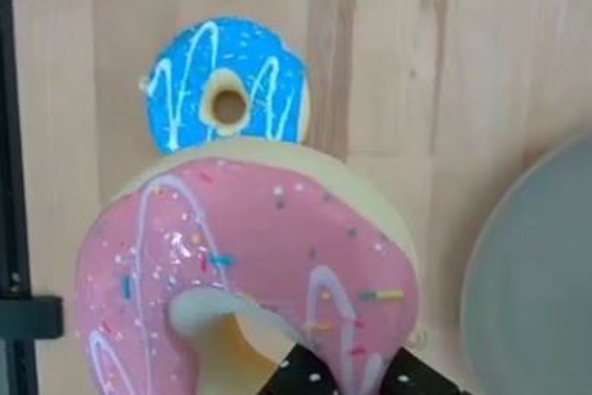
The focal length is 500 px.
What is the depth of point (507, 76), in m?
0.258
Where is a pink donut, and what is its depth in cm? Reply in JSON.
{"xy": [250, 227], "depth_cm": 8.8}
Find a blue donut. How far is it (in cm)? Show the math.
Location: (225, 56)
Edge pixels: (145, 90), (303, 75)
Apparent size = sqrt((303 - 145)**2 + (90 - 75)**2) = 159 px
True size ~ 7.8 cm
Depth = focal length * true size / apparent size = 500 * 7.8 / 159 = 24.5 cm
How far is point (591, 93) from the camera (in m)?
0.256
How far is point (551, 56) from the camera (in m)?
0.254
